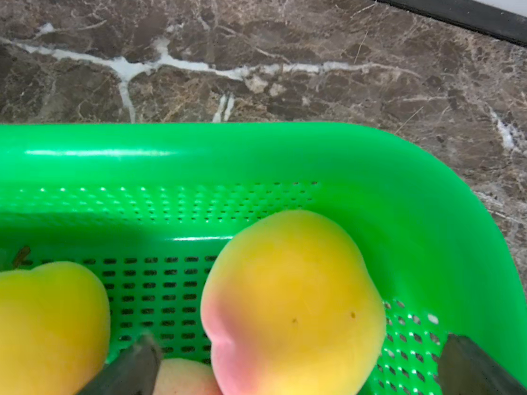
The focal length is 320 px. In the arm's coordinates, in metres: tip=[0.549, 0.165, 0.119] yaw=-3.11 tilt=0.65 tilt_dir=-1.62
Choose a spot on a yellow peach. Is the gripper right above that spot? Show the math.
Yellow peach: pixel (291, 318)
Going straight down, the gripper lands at: (300, 335)
Gap right in the image ≈ -0.003 m
Gap up in the image ≈ 0.005 m
Image right, in the arm's axes = (cos(yaw), sin(yaw)) = (cos(-3.11), sin(-3.11)) = (-1.000, -0.032)
Image up, in the arm's axes = (-sin(yaw), cos(yaw)) = (0.032, -1.000)
Move = gap right × image right + gap up × image up = -0.003 × (-1.000, -0.032) + 0.005 × (0.032, -1.000) = (0.003, -0.005) m
New position = tip + move = (0.549, 0.165) + (0.003, -0.005) = (0.552, 0.160) m
Length of the move = √(0.003² + (-0.005)²) = 0.006 m
Lined up (within 0.02 m)? 0.006 < 0.02, so yes
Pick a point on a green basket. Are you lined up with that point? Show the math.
Green basket: pixel (143, 151)
Going straight down, the gripper lands at: (300, 335)
Gap right in the image ≈ -0.052 m
Gap up in the image ≈ 0.057 m
Image right, in the arm's axes = (cos(yaw), sin(yaw)) = (cos(-3.11), sin(-3.11)) = (-1.000, -0.032)
Image up, in the arm's axes = (-sin(yaw), cos(yaw)) = (0.032, -1.000)
Move = gap right × image right + gap up × image up = -0.052 × (-1.000, -0.032) + 0.057 × (0.032, -1.000) = (0.054, -0.055) m
New position = tip + move = (0.549, 0.165) + (0.054, -0.055) = (0.603, 0.110) m
Length of the move = √(0.054² + (-0.055)²) = 0.077 m
Lined up (within 0.02 m)? 0.077 ≥ 0.02, so no
